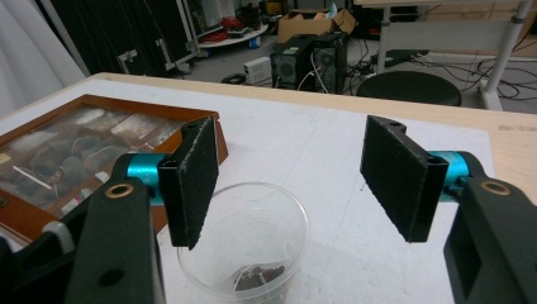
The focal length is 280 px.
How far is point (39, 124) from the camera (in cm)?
37.0
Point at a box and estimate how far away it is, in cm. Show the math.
Pixel: (296, 22)
Edges: (278, 29), (354, 18)
Size in the image = √((354 − 278)² + (29 − 18)²) = 77 px
Actual size ≈ 66.3 cm
Depth = focal length × actual size ÷ size in the image = 280 × 66.3 ÷ 77 = 241.1 cm
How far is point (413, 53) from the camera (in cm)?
212.3
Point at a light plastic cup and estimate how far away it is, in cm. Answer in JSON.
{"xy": [256, 226], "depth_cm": 18.2}
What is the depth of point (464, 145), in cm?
30.9
